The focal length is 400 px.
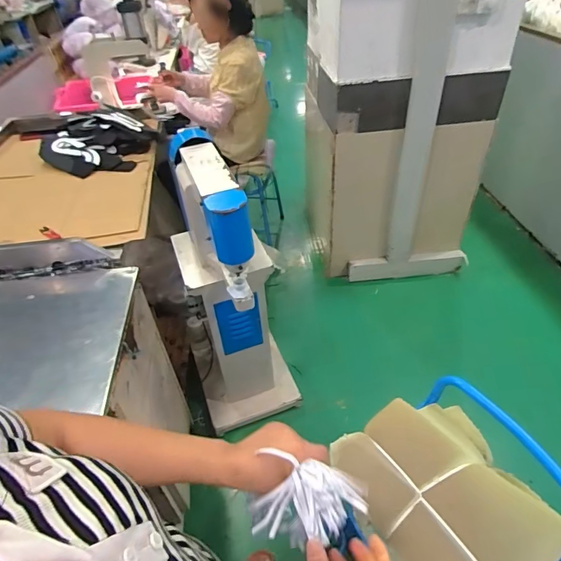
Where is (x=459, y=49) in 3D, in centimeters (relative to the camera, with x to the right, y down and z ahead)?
(66.0, -85.4, 148.9)

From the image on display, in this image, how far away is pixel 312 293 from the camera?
6.853 feet

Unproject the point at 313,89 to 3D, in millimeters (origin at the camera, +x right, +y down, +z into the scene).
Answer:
(176, -1009, 2131)

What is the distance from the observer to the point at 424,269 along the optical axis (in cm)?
215.4

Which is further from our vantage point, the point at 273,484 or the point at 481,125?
the point at 481,125

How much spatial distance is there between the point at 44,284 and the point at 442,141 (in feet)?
5.17

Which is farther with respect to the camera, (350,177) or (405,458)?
(350,177)

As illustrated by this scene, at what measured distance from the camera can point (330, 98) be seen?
1.67 metres

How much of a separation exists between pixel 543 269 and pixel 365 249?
98.6 cm

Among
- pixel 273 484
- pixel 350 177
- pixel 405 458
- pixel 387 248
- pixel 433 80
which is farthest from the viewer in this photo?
pixel 387 248

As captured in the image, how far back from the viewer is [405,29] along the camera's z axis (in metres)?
1.45

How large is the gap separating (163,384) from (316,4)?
1.81m

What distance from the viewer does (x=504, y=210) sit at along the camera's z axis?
8.315ft

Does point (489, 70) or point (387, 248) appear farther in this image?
point (387, 248)

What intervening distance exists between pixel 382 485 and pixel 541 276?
1817 mm

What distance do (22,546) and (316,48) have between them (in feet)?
6.63

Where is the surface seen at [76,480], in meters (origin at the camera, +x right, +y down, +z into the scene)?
(-0.138, 0.136, 0.274)

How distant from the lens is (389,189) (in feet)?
6.14

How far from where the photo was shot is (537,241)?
2363mm

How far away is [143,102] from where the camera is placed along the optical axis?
201.5 centimetres

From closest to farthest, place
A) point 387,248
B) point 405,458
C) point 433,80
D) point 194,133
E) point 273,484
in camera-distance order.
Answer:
1. point 273,484
2. point 405,458
3. point 194,133
4. point 433,80
5. point 387,248

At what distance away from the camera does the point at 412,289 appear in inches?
81.94

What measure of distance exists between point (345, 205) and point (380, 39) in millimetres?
706
